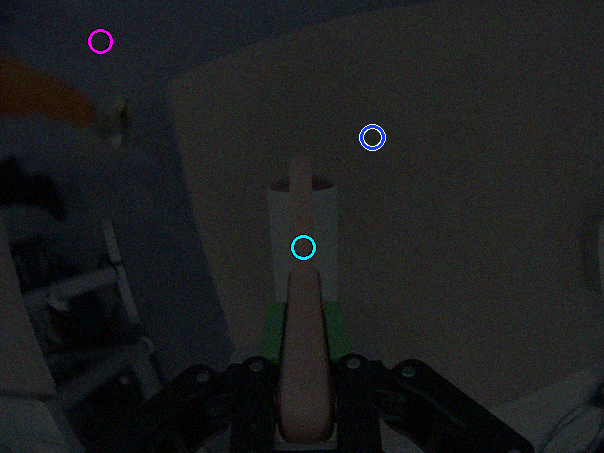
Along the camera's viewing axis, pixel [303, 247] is 16.5 centimetres out.
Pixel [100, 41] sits 142.1 centimetres from the camera.
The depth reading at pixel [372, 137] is 41.4 centimetres.
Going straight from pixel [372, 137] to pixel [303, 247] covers 29.3 centimetres.
